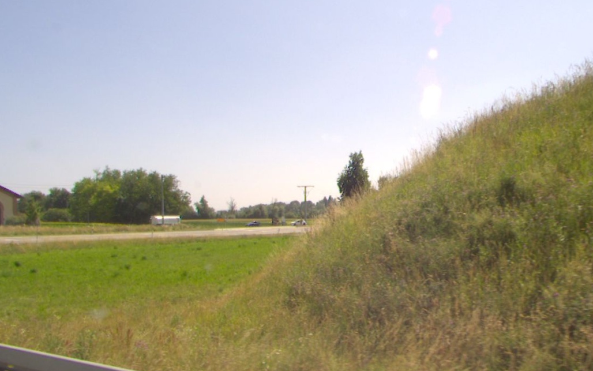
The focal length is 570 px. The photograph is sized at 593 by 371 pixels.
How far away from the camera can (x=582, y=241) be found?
810cm

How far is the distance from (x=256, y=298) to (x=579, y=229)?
331 inches

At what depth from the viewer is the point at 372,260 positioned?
12100mm

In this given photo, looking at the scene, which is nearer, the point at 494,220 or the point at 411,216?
the point at 494,220

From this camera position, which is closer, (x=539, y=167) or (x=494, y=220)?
(x=494, y=220)

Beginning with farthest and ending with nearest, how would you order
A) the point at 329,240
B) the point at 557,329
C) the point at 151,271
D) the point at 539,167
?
1. the point at 151,271
2. the point at 329,240
3. the point at 539,167
4. the point at 557,329

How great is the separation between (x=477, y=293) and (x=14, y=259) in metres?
48.4

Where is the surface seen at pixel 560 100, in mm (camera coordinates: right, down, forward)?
(6269, -1969, 12869)

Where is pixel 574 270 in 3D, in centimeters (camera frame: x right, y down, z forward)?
(392, 114, 748)

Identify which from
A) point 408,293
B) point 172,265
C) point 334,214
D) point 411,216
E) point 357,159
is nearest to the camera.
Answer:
point 408,293

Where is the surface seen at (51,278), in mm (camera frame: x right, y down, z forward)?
(-13908, 5236, 35056)

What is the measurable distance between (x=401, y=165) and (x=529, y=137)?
907cm

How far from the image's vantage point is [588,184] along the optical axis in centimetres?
912

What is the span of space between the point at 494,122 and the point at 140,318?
12.9 m

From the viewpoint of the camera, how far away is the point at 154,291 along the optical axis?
2954 centimetres

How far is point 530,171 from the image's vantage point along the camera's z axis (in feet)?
32.2

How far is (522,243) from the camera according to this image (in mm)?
9024

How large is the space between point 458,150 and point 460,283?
7733 millimetres

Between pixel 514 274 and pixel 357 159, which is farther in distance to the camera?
pixel 357 159

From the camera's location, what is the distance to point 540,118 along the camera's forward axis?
12.9 metres

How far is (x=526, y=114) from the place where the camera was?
47.1 ft

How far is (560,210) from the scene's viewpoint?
912 cm

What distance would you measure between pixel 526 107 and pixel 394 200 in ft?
13.7
